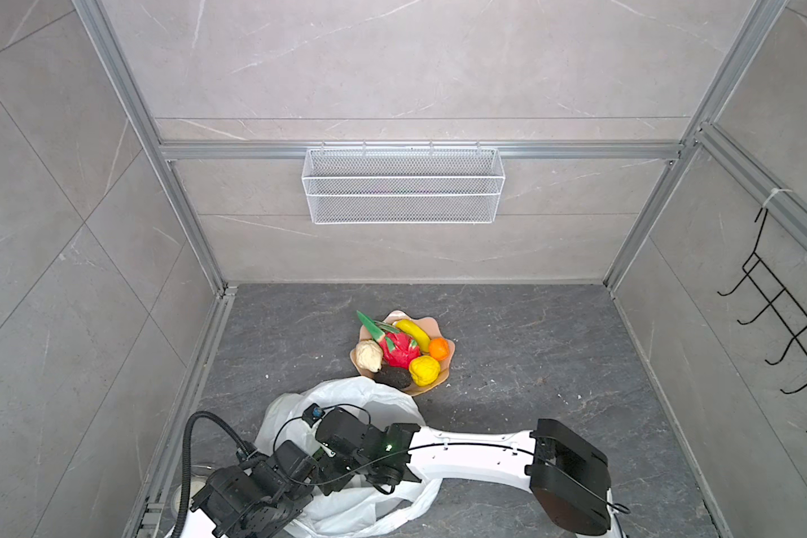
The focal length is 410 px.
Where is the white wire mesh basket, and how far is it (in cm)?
(455, 190), 89.7 cm
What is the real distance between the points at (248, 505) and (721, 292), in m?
0.95
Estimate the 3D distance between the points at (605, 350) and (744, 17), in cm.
72.3
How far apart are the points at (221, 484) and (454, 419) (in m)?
0.56
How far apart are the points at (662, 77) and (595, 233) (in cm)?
39.0
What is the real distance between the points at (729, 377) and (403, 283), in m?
0.80
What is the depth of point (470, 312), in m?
1.17
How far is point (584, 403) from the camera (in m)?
0.98
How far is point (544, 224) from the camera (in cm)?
111.2
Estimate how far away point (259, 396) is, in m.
0.99
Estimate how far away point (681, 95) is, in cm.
85.9
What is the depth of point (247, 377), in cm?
102.9
